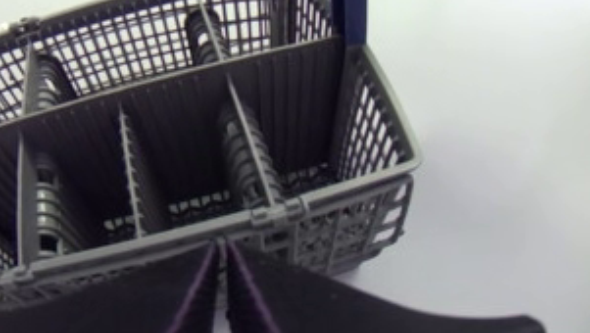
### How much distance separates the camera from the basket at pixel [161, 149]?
approximately 214 mm

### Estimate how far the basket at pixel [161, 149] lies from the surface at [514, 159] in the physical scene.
approximately 250 mm

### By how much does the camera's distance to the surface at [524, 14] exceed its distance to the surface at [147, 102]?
approximately 209 mm

